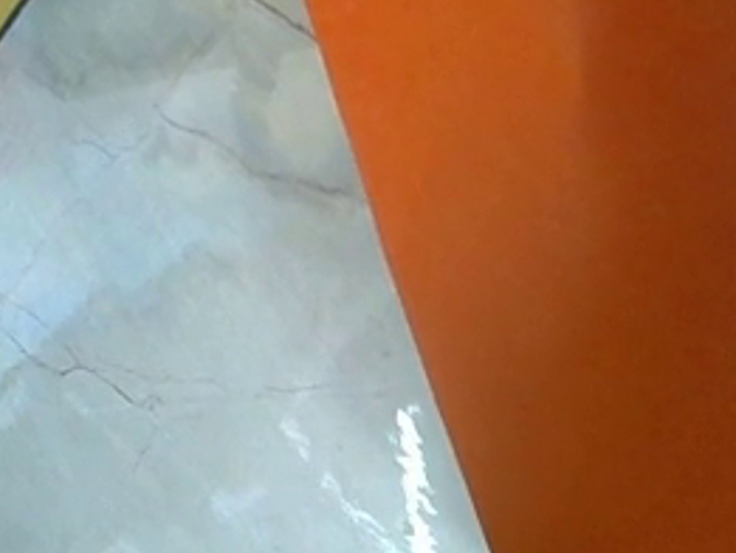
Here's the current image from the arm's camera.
direct distance the spot at (424, 176)–the spot at (435, 486) (cm): 4.0
the spot at (492, 489) distance from lens (cm): 8.1
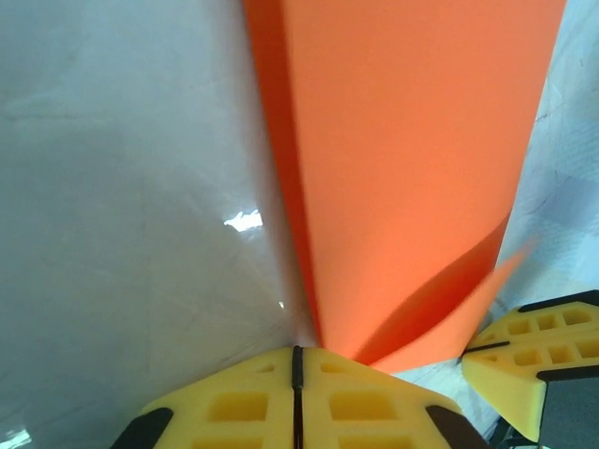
direct distance the spot at (506, 33)–the spot at (187, 246) (cm): 9.1
the spot at (405, 119) distance from lens (cm): 8.2
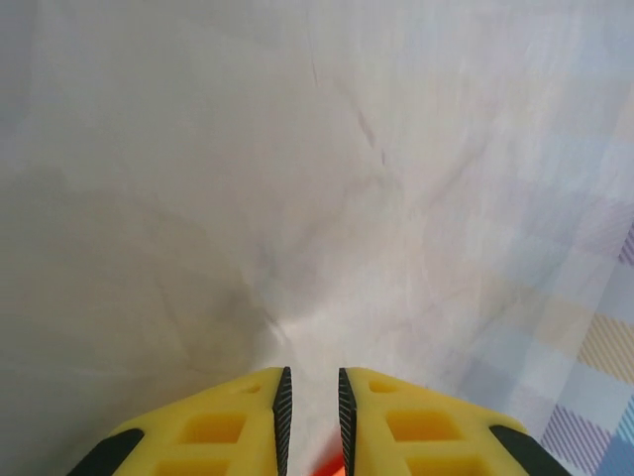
direct distance the spot at (38, 322)–the spot at (598, 235) (cm): 44.1
the spot at (418, 196) distance from lens (cm): 12.3
